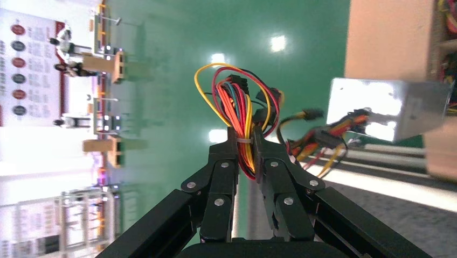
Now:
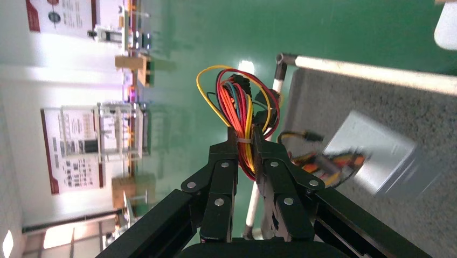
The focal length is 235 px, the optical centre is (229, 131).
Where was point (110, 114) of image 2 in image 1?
[77, 202]
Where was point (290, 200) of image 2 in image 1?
on the gripper
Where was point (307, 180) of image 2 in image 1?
on the gripper
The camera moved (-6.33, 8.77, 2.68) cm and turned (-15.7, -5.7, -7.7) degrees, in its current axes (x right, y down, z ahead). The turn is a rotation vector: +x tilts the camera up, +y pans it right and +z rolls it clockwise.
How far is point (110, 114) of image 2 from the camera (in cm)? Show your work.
Same point in image 1: (77, 202)
Lens distortion: small
Corrected for the turn = (77, 202) rotated by (15.7, 5.7, 7.7) degrees = (109, 116)
Disparity in y = 116 − 114 = 2 px, too small to triangulate
Depth by eye ≈ 705.7 cm
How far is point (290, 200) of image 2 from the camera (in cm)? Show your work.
Same point in image 1: it moves with the camera, so can't triangulate
Depth by eye ≈ 9.5 cm
